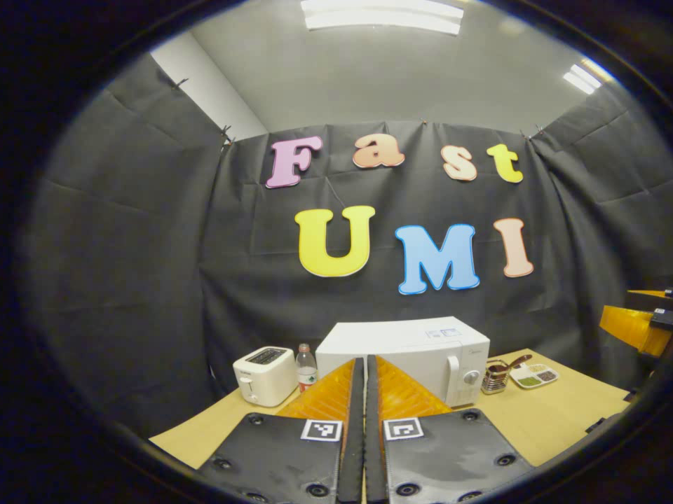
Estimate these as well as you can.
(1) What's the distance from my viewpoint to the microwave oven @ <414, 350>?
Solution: 454 millimetres
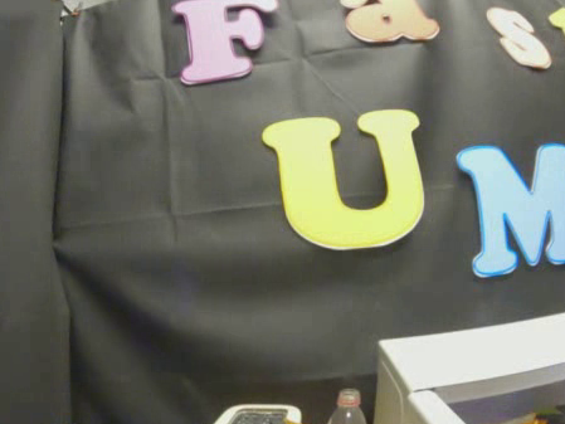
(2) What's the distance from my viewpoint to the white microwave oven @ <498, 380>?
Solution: 418 millimetres
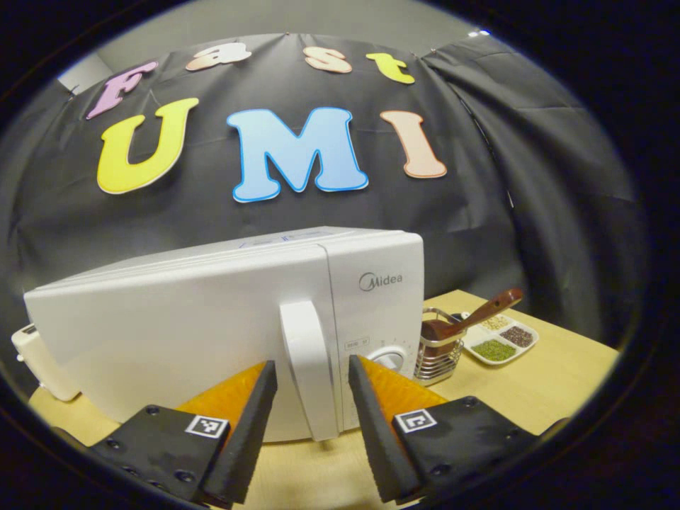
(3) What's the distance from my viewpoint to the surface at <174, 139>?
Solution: 406 millimetres
